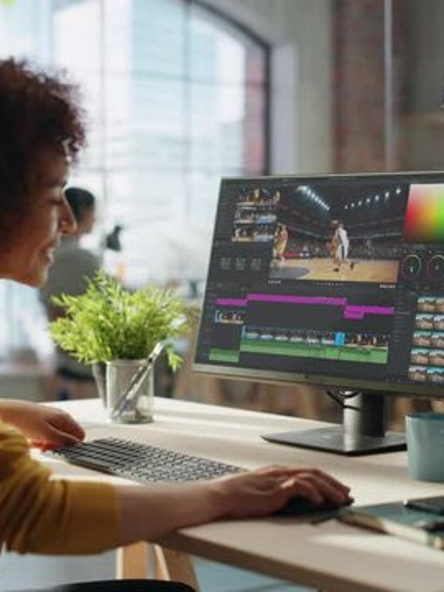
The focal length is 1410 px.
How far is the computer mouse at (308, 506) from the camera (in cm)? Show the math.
Opposite edges: (274, 514), (353, 499)
Actual size ≈ 10.2 cm
Size in pixels = sqrt((353 - 274)^2 + (514 - 499)^2) = 80 px
Depth = focal length * actual size / size in pixels = 1410 * 10.2 / 80 = 179.8 cm
